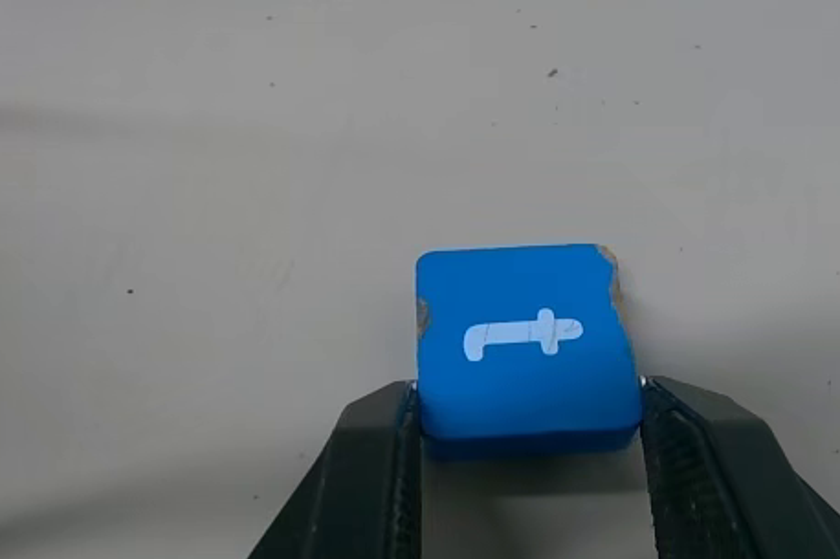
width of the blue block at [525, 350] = 2.9 cm
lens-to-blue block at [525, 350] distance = 9.8 cm
